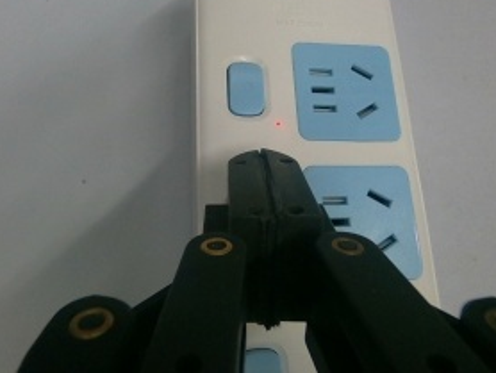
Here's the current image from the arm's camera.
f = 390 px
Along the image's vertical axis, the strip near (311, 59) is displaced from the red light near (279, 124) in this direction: up.
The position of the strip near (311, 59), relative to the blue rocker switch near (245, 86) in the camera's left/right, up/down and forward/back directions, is 1 in right, 0 in up and 0 in forward.
